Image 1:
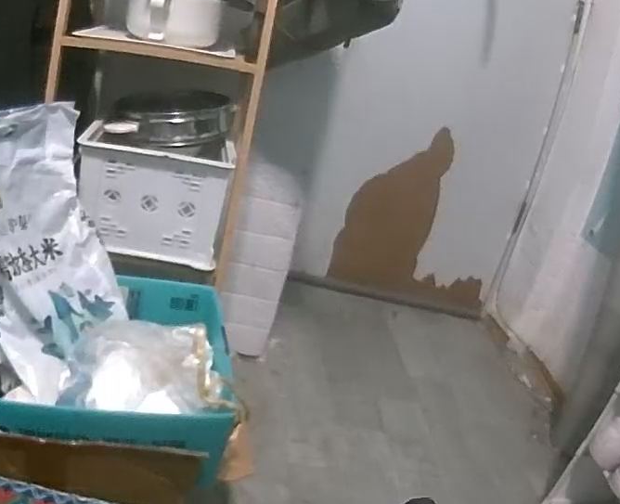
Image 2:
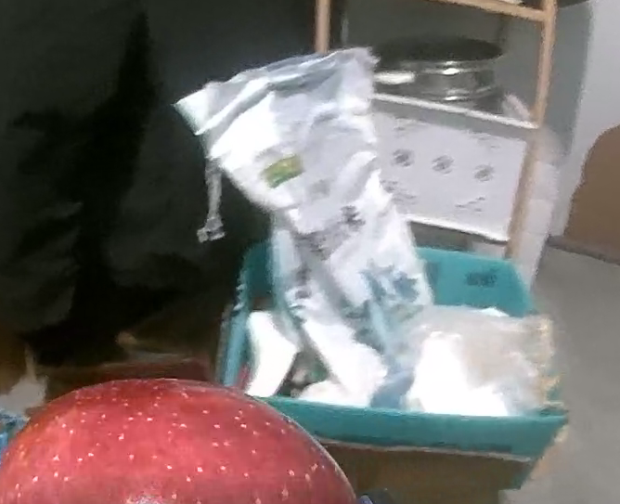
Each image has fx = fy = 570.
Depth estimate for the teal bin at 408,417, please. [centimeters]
Roughly 52 cm.
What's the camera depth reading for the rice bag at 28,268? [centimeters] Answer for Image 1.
Around 61 cm.
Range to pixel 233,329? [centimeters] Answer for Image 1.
Maybe 133 cm.
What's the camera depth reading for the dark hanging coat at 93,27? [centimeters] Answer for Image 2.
The dark hanging coat at 93,27 sits about 51 cm away.
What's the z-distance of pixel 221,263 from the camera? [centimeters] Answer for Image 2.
About 66 cm from the camera.
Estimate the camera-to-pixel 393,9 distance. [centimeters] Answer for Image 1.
Its depth is about 79 cm.
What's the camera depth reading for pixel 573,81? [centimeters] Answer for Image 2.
Somewhere near 98 cm.
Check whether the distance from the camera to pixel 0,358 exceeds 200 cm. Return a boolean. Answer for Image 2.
False
